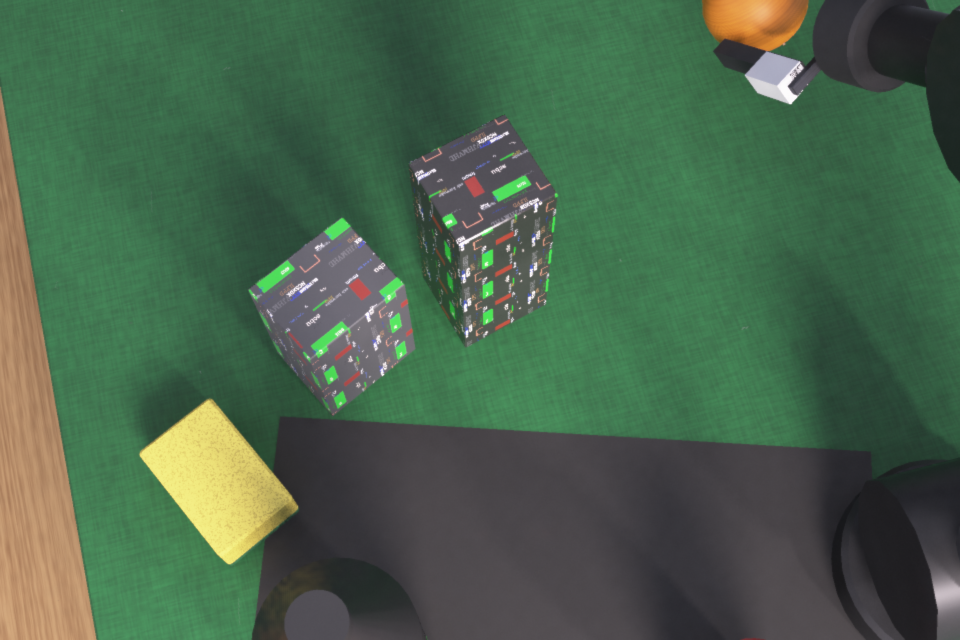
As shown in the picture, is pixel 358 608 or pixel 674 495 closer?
pixel 358 608

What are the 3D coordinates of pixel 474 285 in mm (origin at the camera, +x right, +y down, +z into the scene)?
(-4, -23, 868)

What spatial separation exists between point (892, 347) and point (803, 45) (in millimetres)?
265

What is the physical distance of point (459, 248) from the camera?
0.80 m

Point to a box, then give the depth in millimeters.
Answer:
[336,315], 845 millimeters

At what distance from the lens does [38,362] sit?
5.685 ft

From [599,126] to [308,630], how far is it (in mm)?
560

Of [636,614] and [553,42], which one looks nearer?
[636,614]

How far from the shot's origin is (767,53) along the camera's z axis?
0.92 meters

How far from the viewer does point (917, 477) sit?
31.47 inches

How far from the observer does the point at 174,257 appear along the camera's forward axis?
1.00 metres

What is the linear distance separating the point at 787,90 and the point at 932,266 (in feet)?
0.66

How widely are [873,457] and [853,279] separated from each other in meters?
0.14

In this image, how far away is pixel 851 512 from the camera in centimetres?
89.4

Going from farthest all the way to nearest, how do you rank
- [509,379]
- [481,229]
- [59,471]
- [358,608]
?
[59,471] > [509,379] > [481,229] > [358,608]

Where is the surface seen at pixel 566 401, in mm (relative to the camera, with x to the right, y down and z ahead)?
(64, 60, 957)

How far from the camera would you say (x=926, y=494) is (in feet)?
2.56

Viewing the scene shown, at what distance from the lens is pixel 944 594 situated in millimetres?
758
